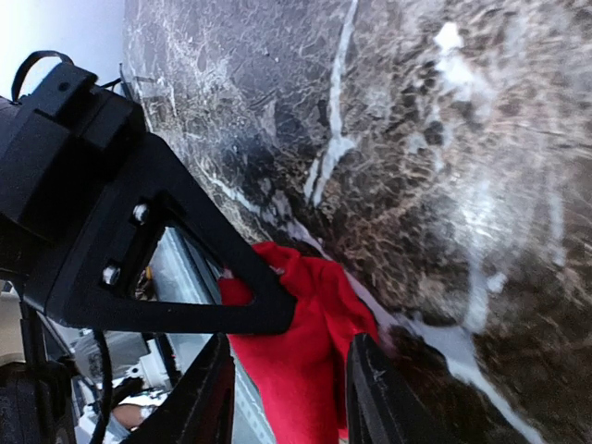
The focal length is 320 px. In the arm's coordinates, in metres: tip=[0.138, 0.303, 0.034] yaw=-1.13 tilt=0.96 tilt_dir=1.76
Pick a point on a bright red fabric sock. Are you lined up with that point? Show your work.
Bright red fabric sock: at (297, 365)
Spot straight below the gripper: (367, 296)
Offset right in the picture ≈ -0.008 m
Offset up in the picture ≈ -0.024 m
Picture right, in the arm's axes = (cos(yaw), sin(yaw)) = (cos(-1.13), sin(-1.13)) = (0.427, -0.904)
Picture up, in the arm's axes = (-sin(yaw), cos(yaw)) = (0.904, 0.427)
Move = offset right × picture right + offset up × picture up = -0.008 × (0.427, -0.904) + (-0.024) × (0.904, 0.427) = (-0.025, -0.003) m
Target = tip + move = (0.138, 0.303) + (-0.025, -0.003) = (0.113, 0.300) m
Distance to move = √((-0.025)² + (-0.003)²) = 0.025 m
Lined up (within 0.02 m)? 0.025 ≥ 0.02, so no
